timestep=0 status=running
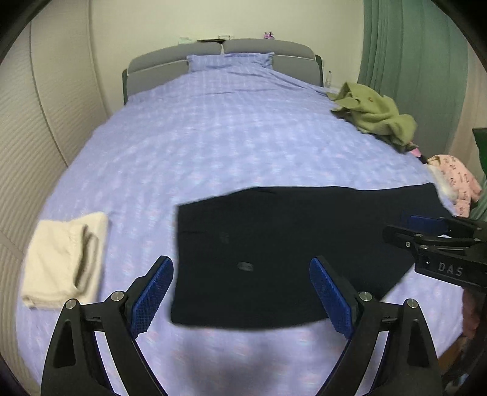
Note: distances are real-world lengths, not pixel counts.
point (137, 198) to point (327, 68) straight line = 225 centimeters
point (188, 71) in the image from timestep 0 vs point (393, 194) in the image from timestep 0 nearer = point (393, 194) in the image from timestep 0
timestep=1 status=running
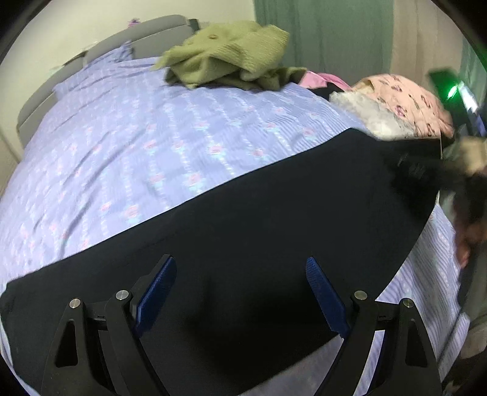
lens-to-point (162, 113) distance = 37 centimeters
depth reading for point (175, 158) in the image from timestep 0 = 52 centimeters
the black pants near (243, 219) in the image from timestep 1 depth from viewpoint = 20 centimeters
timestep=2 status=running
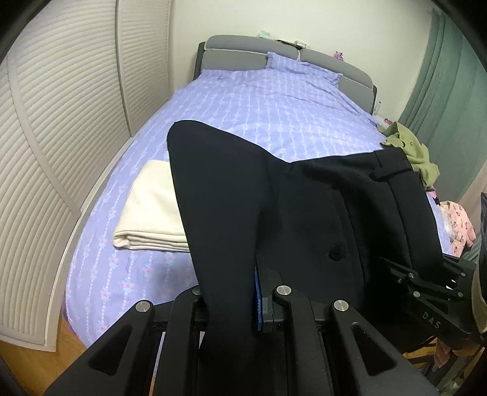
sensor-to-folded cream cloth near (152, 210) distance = 41 centimeters
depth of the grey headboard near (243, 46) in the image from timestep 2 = 125 centimeters
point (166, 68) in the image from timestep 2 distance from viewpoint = 155 centimeters
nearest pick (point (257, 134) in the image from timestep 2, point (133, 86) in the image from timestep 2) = point (257, 134) in the image from timestep 2
